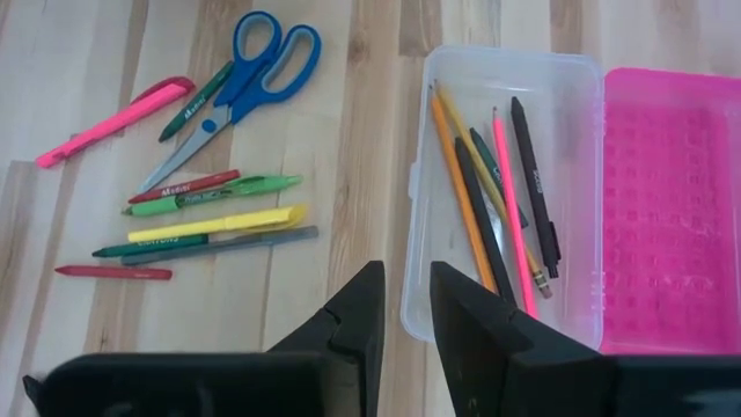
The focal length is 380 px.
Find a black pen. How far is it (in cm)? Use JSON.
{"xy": [544, 225], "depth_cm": 28.1}
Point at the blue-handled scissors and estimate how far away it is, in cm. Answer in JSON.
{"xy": [246, 93], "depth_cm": 30.6}
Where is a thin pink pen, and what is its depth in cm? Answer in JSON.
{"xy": [498, 126], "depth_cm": 30.2}
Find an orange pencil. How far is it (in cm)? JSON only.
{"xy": [444, 133], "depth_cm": 30.0}
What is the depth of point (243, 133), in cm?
30.7
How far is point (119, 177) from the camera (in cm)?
30.0
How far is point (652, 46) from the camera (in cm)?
32.2
